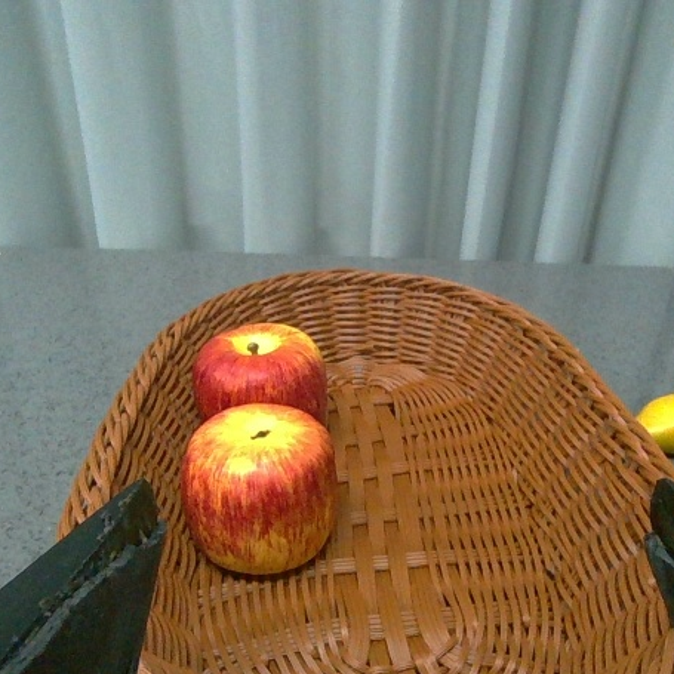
Q1. Which way and how far, horizontally and vertically, to line the fingers up with the shallow woven wicker basket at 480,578 in inches?
A1. 2.1 inches to the right, 5.6 inches down.

Q2. how far do I still have to push forward to be even with the red apple at 257,362
Measure in inches.
A2. 7.2 inches.

Q3. hmm, the red apple at 257,362... left of my hand or right?
A3. Left.

